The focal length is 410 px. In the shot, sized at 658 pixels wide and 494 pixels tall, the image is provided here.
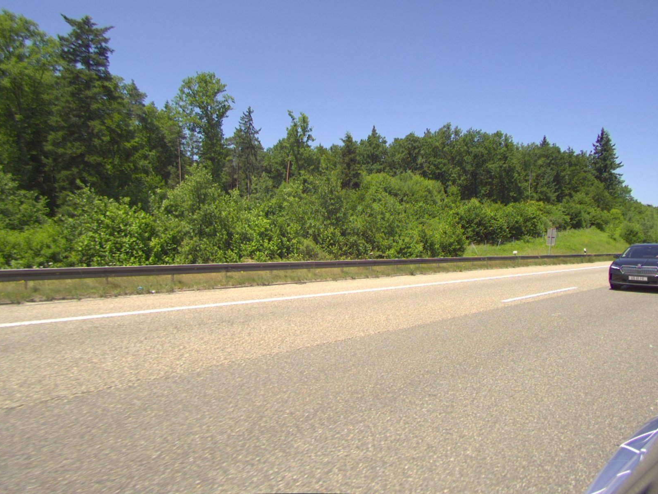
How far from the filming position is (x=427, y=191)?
73.7 m

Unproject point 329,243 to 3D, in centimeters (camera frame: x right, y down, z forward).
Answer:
(-1, -20, 2265)

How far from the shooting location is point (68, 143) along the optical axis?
41.2 m

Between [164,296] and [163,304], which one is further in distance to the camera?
[164,296]

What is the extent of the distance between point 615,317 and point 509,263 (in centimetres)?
2103

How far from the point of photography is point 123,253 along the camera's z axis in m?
15.3

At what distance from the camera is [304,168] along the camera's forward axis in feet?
229

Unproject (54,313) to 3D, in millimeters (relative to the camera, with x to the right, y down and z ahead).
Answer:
(-5547, 1284, 7963)

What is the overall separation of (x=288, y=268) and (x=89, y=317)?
997 cm

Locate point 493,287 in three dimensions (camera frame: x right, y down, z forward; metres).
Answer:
(5.61, 1.32, 14.34)

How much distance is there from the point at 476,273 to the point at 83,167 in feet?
134

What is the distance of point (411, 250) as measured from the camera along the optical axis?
28.1 metres

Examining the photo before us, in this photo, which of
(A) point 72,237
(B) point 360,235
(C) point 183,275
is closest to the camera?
(C) point 183,275

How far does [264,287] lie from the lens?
43.0 feet

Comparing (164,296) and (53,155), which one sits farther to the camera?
(53,155)

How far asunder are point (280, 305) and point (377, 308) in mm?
2248

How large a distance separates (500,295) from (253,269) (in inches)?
335

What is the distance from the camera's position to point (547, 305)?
10244 mm

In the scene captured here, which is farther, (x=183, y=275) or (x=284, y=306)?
(x=183, y=275)

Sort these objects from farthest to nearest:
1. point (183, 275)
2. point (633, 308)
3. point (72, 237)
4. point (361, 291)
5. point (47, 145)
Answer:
point (47, 145), point (72, 237), point (183, 275), point (361, 291), point (633, 308)

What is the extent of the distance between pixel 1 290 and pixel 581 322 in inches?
513

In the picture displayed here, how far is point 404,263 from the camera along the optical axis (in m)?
22.1

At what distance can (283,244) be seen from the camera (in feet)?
68.3
